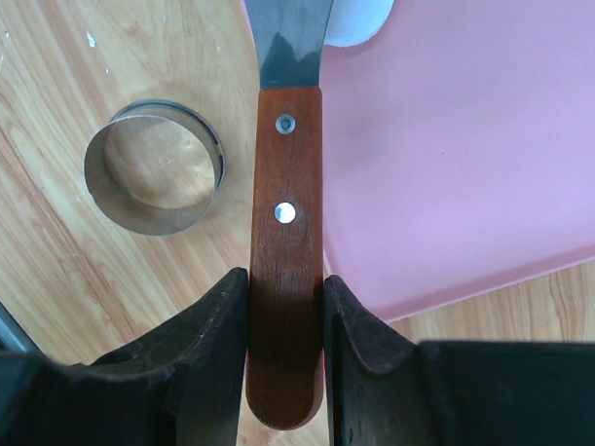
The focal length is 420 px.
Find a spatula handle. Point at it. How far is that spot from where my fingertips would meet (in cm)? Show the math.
Where the fingertips would meet: at (285, 282), depth ≈ 14.9 cm
Spatula handle: at (284, 379), depth ≈ 13.0 cm
Ahead = object depth - fingertip depth = 13.0 - 14.9 = -1.9 cm
Right of the fingertips ≈ 0.0 cm
Down from the fingertips ≈ 2.8 cm
Straight-line distance = sqrt(ahead^2 + right^2 + down^2) = sqrt((-1.9)^2 + 0.0^2 + 2.8^2) = 3.4 cm
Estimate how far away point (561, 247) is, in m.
0.300
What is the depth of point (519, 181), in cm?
27.4
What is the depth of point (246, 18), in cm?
21.8
